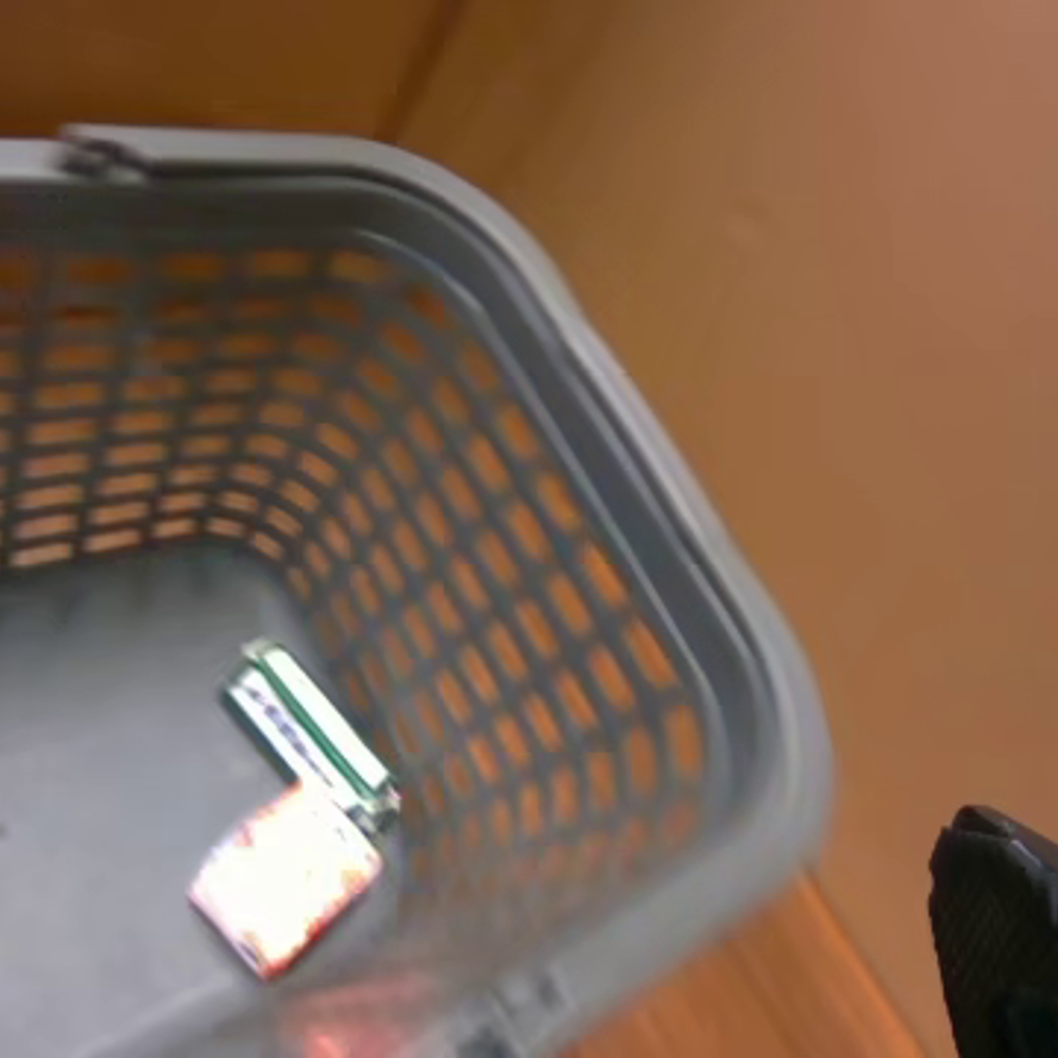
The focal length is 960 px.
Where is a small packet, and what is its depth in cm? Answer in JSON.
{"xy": [289, 868], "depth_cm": 43.5}
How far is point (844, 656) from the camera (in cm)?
60.5
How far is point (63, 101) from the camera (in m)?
0.51
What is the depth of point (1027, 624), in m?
0.51
